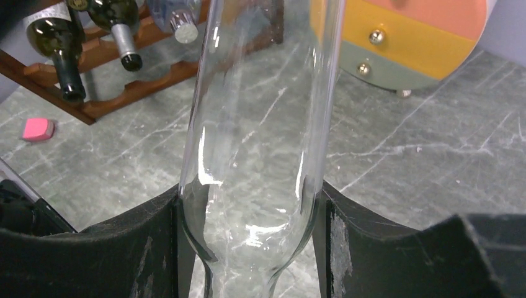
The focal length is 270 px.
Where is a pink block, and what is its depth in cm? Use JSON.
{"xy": [39, 128], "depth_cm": 52.1}
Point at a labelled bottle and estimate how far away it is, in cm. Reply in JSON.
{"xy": [174, 13], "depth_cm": 37.0}
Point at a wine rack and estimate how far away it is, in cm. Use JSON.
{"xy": [35, 77], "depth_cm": 40.6}
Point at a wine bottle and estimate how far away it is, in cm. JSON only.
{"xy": [53, 27], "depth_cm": 39.8}
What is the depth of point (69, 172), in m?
0.502
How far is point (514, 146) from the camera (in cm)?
44.6
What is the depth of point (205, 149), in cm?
11.8
